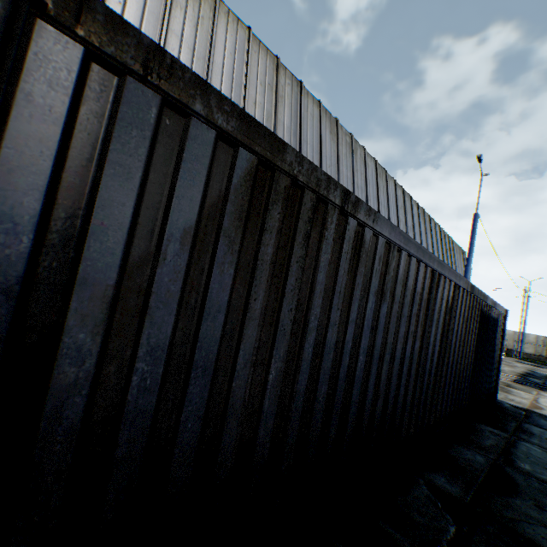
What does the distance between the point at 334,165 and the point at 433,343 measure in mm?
10978

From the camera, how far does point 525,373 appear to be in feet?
62.1

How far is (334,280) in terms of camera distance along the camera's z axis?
91.7 inches

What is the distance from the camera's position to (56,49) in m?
1.00

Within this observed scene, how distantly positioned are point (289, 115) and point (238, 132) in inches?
440

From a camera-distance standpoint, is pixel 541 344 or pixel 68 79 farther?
pixel 541 344

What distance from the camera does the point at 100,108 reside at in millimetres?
1121

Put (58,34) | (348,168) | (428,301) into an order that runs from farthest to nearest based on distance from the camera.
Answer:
1. (348,168)
2. (428,301)
3. (58,34)

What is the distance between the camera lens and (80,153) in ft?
3.57

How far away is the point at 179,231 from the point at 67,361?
0.72 meters

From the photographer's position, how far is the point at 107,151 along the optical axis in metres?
1.13

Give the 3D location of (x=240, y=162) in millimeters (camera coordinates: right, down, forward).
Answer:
(-190, -638, 1576)

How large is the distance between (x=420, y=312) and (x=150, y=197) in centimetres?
367

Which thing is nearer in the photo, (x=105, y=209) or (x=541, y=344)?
(x=105, y=209)

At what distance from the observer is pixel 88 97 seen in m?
1.09

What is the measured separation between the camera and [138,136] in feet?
3.95

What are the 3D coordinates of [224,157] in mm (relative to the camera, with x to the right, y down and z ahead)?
(-274, -646, 1525)

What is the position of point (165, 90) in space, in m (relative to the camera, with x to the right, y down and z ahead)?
(-0.50, -0.84, 1.25)

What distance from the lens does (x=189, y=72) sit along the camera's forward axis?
132 centimetres

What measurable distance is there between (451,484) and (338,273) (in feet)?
11.9

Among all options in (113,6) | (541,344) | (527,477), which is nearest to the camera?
(527,477)

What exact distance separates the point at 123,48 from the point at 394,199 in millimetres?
19788

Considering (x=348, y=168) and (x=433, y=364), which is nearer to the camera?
(x=433, y=364)
